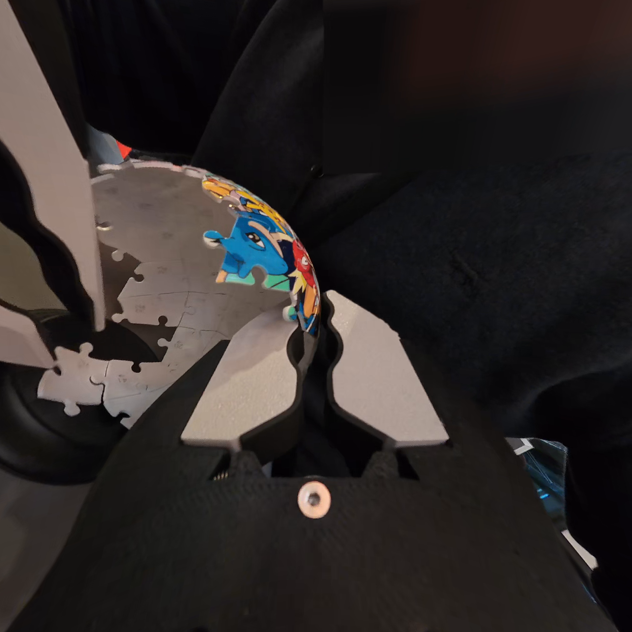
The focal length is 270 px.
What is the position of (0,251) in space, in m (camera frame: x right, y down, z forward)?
(-0.158, -0.032, 0.133)

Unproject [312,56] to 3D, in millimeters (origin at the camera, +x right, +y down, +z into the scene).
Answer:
(-2, -178, 182)

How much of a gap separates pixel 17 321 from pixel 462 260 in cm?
20.3

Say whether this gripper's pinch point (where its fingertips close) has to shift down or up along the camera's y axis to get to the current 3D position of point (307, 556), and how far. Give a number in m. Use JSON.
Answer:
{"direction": "down", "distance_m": 0.049}

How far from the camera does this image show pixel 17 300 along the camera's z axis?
12.7 centimetres

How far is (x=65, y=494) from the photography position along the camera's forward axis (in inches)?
4.14

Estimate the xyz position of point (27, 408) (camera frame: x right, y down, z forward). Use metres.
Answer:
(-0.110, 0.035, 0.101)

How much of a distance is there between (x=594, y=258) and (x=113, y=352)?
26.7cm

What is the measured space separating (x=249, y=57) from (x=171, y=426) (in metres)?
0.254

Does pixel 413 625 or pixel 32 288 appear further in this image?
pixel 32 288

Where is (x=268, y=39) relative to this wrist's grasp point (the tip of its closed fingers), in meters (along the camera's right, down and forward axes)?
(-0.034, -0.187, 0.046)

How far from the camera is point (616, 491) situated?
0.496 feet

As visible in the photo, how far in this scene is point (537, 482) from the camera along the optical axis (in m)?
2.192

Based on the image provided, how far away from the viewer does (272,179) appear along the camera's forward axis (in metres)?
0.206

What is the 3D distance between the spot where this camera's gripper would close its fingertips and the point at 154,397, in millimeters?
108

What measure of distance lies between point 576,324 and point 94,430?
9.83 inches

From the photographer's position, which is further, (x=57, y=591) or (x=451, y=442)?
(x=451, y=442)

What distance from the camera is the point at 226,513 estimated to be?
47 mm

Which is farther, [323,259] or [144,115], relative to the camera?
[144,115]

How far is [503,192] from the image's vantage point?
0.153 m

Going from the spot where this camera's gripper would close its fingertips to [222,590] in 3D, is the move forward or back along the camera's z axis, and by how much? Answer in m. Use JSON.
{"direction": "back", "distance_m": 0.104}

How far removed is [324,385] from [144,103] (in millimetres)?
305

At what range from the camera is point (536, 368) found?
0.158 metres

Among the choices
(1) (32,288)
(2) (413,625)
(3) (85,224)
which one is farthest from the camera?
(1) (32,288)

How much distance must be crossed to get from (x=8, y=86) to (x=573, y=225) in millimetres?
229

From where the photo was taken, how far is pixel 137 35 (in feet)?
0.691

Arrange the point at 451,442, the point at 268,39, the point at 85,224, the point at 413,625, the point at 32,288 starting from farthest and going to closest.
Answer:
the point at 268,39
the point at 32,288
the point at 85,224
the point at 451,442
the point at 413,625
